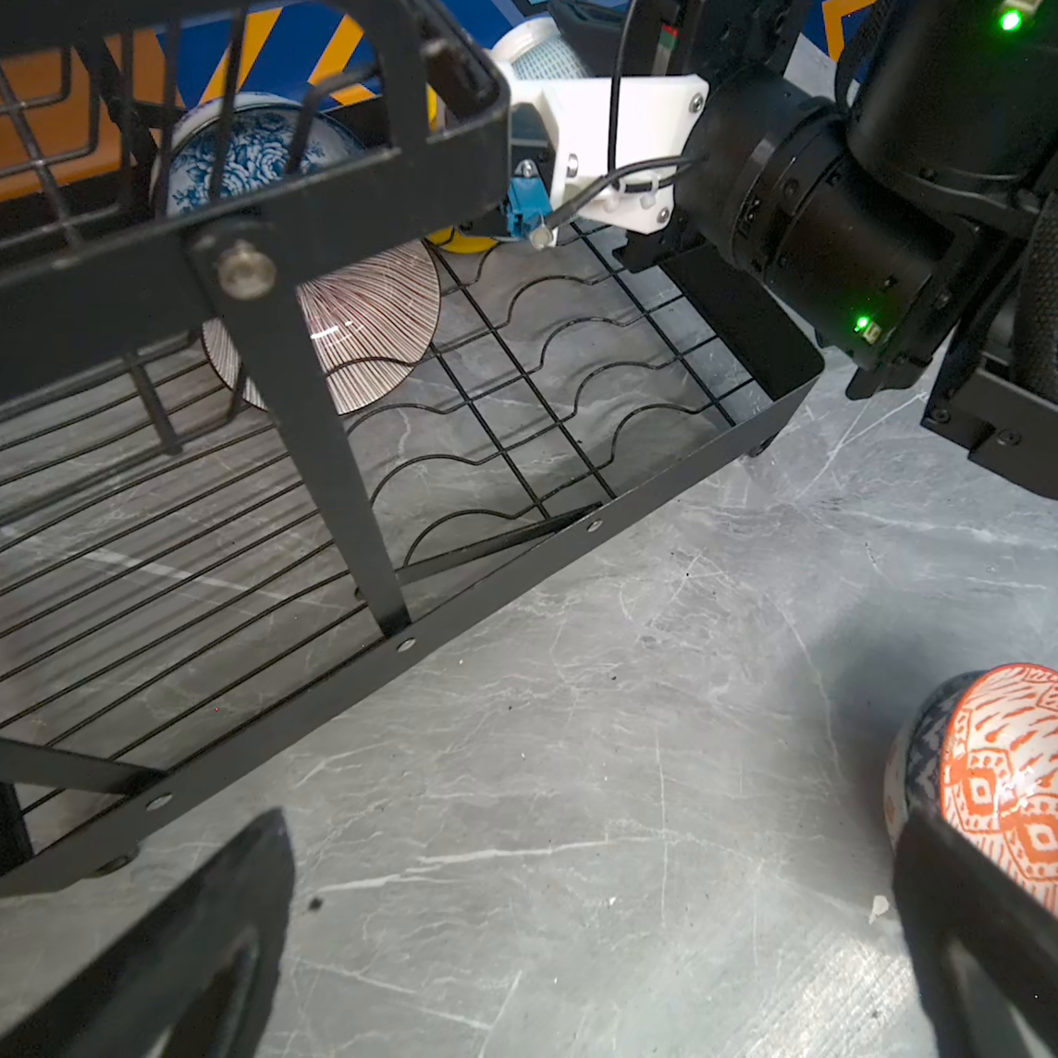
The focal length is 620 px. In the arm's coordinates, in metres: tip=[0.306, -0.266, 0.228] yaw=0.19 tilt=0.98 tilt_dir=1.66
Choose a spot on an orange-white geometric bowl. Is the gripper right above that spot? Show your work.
Orange-white geometric bowl: at (1024, 763)
Going straight down, the gripper lands at: (518, 856)
Offset right in the picture ~ 0.241 m
Offset up in the picture ~ 0.035 m
Picture right, in the arm's axes = (cos(yaw), sin(yaw)) = (cos(0.19), sin(0.19)) = (0.982, 0.189)
Picture up, in the arm's axes = (-sin(yaw), cos(yaw)) = (-0.189, 0.982)
Move = offset right * picture right + offset up * picture up = 0.241 * (0.982, 0.189) + 0.035 * (-0.189, 0.982) = (0.230, 0.080) m
Target = tip + move = (0.306, -0.266) + (0.230, 0.080) = (0.536, -0.186) m
Distance to move = sqrt(0.230**2 + 0.080**2) = 0.244 m
Lined up (within 0.02 m)? 0.244 >= 0.02, so no
